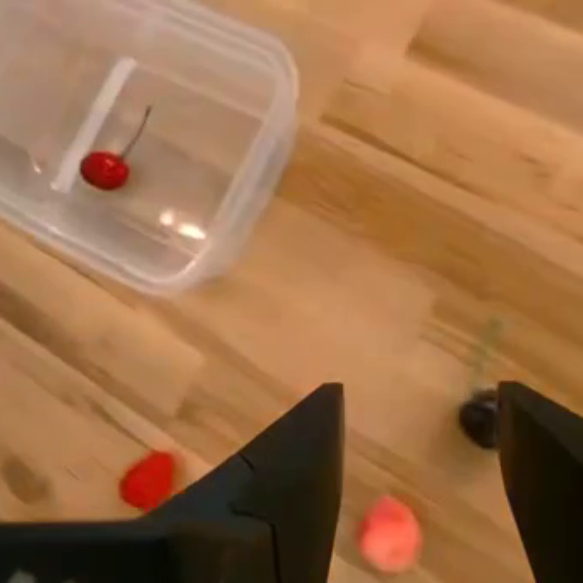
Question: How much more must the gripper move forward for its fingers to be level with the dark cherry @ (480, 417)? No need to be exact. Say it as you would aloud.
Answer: Five inches

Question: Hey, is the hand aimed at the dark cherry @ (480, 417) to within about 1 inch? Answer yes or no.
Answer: No

